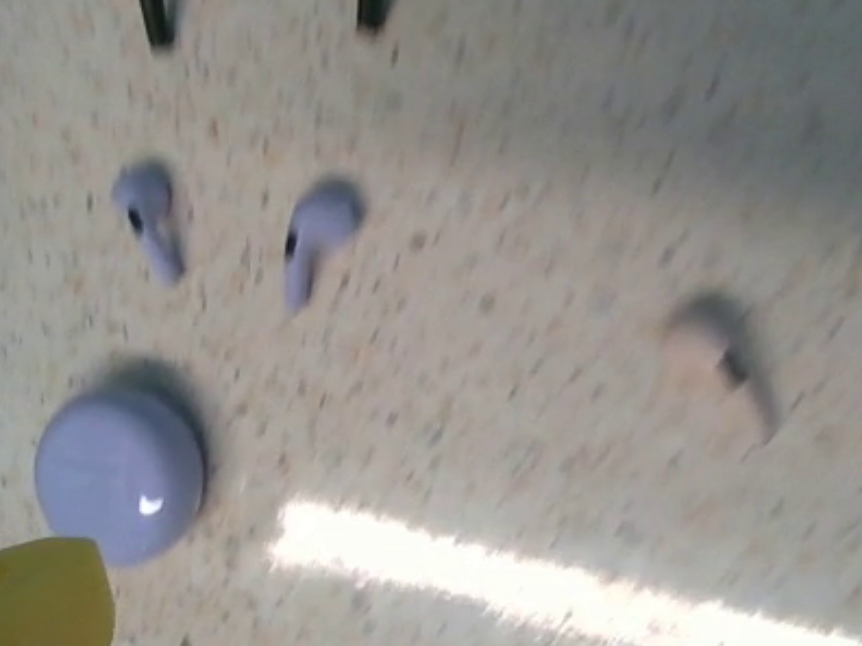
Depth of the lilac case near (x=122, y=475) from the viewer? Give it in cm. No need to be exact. 23cm.
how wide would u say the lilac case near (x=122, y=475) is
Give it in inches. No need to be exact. 2in.
